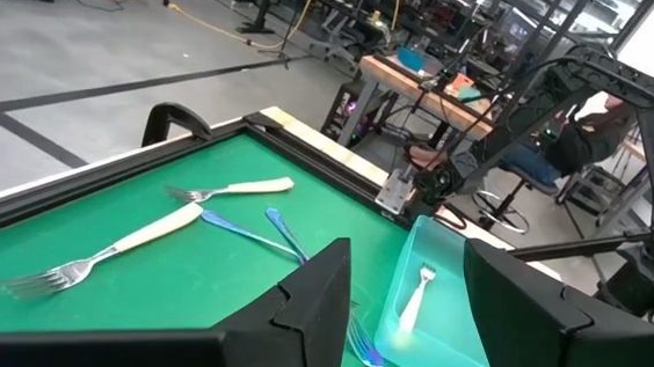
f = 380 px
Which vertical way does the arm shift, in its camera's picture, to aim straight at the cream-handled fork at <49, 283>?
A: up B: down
B
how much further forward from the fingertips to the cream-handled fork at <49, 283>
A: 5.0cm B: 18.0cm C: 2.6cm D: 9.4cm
B
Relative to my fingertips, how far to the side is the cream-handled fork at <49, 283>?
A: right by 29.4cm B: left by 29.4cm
B
